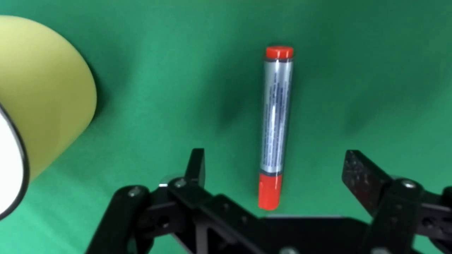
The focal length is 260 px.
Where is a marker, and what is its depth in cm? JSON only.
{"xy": [278, 62], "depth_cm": 16.5}
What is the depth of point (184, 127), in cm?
20.1
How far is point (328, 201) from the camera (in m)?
0.241
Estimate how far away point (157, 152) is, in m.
0.211
